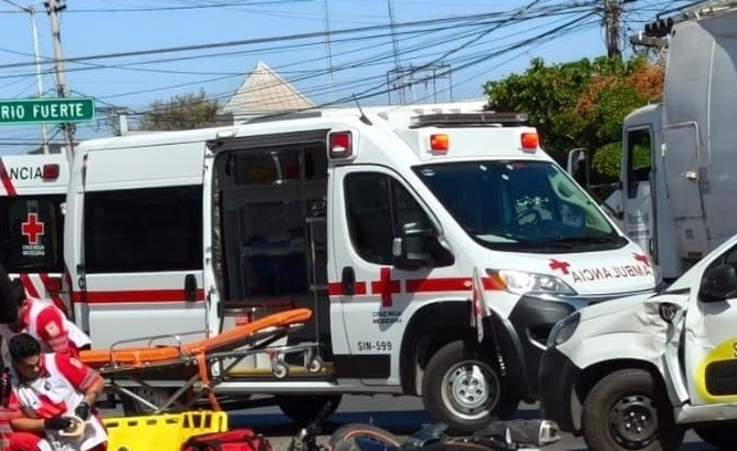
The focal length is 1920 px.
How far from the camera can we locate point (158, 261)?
1869 cm

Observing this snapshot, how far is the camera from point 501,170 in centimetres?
1682

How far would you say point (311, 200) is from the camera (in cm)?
1796

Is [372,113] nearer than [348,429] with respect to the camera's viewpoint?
No

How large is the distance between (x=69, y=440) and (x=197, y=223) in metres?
4.70

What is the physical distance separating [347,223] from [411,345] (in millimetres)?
1287

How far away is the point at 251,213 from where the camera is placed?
18.6m

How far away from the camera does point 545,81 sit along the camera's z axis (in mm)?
44039

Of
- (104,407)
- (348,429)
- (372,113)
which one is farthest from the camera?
(104,407)

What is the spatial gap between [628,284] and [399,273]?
1.97 metres

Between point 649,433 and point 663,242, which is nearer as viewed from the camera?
point 649,433

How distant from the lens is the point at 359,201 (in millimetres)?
16874

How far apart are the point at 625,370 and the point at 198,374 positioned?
17.2 ft

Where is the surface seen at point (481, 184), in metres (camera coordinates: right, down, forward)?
(0.97, -0.36, 16.64)

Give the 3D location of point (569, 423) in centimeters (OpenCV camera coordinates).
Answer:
(140, 138, 1334)

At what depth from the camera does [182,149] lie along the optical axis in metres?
18.5

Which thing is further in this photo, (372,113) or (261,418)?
(261,418)

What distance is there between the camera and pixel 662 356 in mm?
12897

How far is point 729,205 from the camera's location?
66.7 ft

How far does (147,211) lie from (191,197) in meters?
0.59

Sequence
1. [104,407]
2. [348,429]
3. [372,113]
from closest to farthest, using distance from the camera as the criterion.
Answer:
[348,429] < [372,113] < [104,407]

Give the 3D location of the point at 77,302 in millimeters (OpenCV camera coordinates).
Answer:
(-2874, 763, 19507)

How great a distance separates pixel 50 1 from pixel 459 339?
37.5 metres
